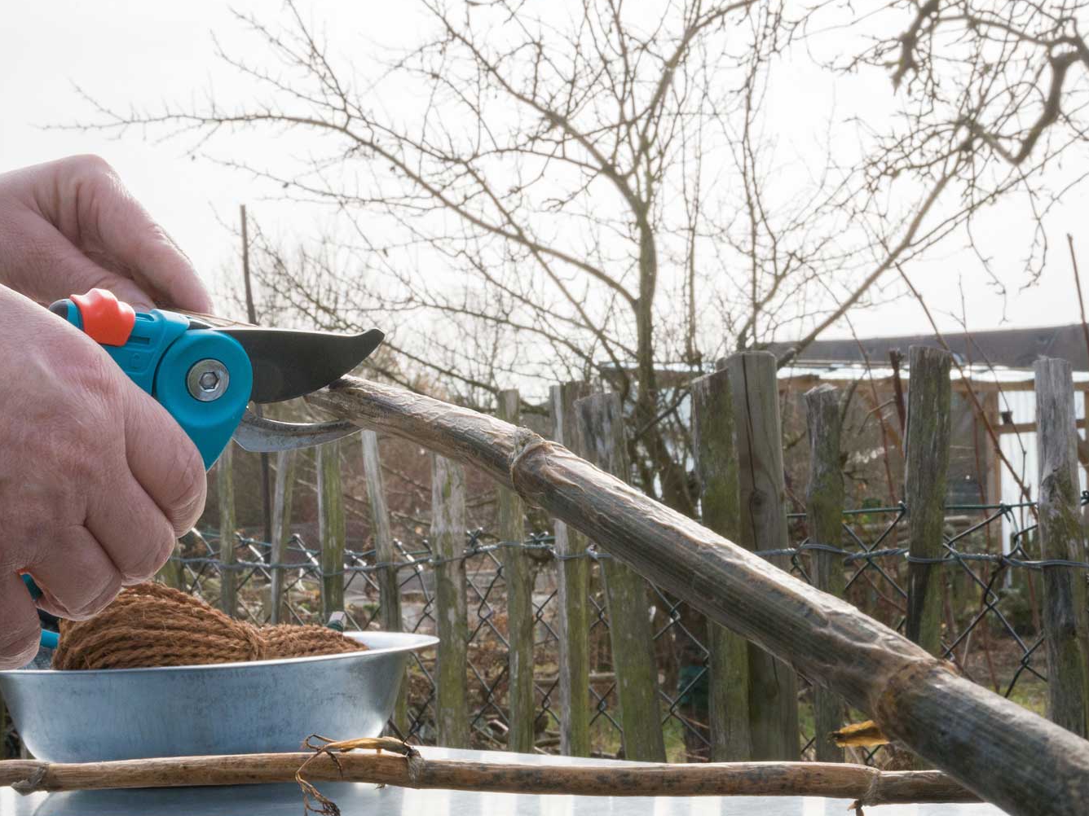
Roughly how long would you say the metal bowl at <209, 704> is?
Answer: 21.4 centimeters
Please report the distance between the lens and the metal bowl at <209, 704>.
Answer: 98.7 centimeters
